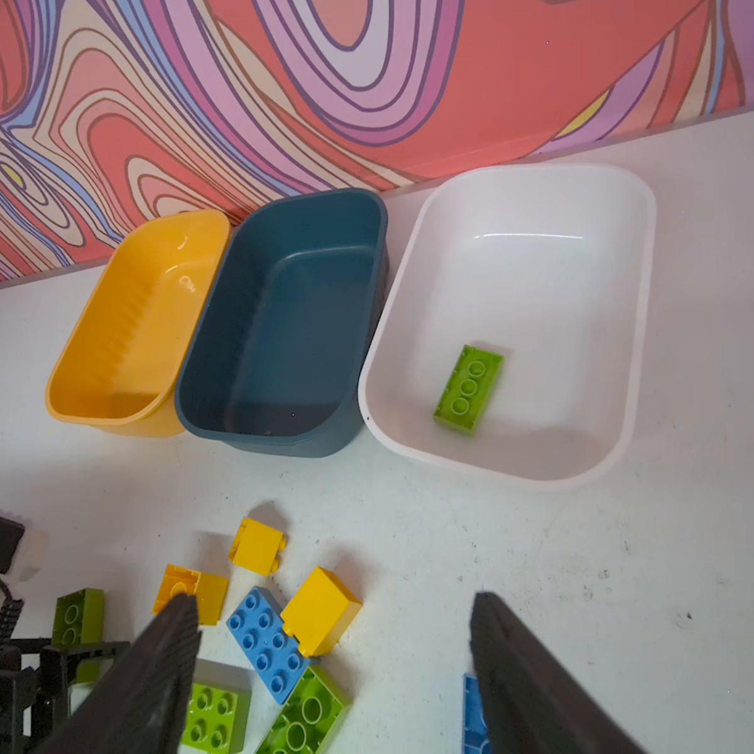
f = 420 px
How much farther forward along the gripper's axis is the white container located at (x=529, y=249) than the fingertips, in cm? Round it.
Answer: 32 cm
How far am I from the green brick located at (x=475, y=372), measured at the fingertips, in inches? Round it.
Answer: 10 in
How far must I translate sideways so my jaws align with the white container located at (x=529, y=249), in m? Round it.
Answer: 0.18 m right
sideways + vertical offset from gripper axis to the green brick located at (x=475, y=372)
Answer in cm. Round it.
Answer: 12 cm right and 6 cm down
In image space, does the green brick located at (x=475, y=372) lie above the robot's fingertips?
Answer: yes
